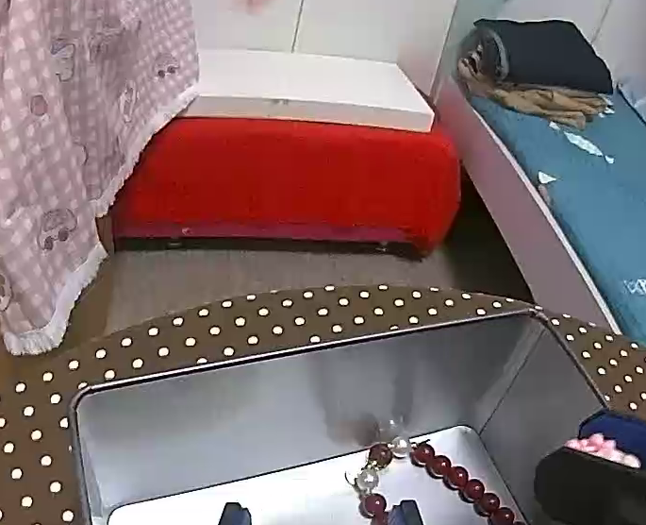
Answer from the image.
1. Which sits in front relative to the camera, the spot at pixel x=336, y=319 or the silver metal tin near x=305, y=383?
The silver metal tin near x=305, y=383.
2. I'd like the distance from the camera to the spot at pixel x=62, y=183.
25.5 in.
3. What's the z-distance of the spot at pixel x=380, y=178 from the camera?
49.8 in.
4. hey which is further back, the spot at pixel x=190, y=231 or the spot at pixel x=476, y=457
The spot at pixel x=190, y=231.
